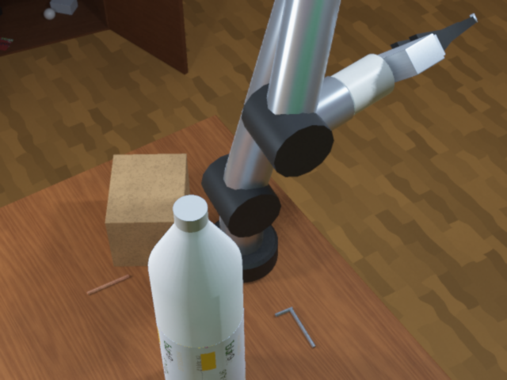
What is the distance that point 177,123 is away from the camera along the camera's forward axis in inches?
97.38

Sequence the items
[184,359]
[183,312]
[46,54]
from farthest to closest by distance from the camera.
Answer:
[46,54]
[184,359]
[183,312]

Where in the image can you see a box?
(142, 203)

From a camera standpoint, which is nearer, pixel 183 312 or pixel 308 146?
pixel 183 312

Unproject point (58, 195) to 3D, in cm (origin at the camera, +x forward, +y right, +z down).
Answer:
(121.9, -26.4, 0.7)

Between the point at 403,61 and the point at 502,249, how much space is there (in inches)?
52.71

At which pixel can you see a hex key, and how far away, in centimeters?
[299, 323], 107.3 centimeters

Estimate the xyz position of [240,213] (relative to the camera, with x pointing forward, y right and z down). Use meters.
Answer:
(1.021, -0.015, 0.026)

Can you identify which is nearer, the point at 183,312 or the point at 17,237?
the point at 183,312

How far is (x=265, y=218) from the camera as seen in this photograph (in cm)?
105.0

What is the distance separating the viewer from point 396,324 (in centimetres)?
107.5

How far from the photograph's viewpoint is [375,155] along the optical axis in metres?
2.386

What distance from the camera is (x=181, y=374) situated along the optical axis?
3.020 feet

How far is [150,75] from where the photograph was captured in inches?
102.77

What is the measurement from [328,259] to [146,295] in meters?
0.232

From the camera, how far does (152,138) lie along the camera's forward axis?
7.995 feet

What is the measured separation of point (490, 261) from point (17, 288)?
1341 millimetres

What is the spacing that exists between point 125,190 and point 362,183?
1289mm

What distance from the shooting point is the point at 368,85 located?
0.945 metres
